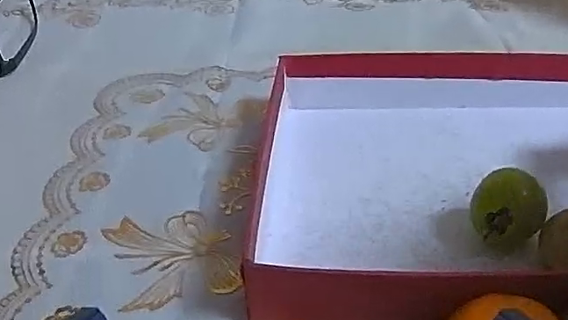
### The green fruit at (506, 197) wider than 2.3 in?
no

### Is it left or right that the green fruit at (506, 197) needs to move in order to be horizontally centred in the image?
left

